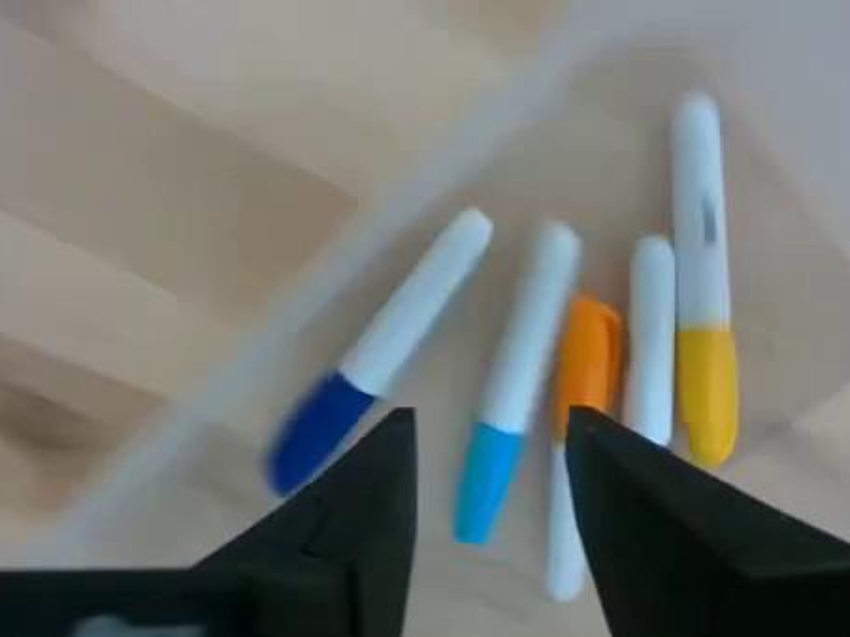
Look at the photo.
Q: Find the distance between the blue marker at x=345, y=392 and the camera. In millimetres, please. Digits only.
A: 153
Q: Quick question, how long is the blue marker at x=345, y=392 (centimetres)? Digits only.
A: 9.0
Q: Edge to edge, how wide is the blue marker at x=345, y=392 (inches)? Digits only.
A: 0.5
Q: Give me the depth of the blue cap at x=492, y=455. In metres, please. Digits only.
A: 0.158
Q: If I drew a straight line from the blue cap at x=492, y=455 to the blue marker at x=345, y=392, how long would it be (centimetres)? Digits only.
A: 4.1
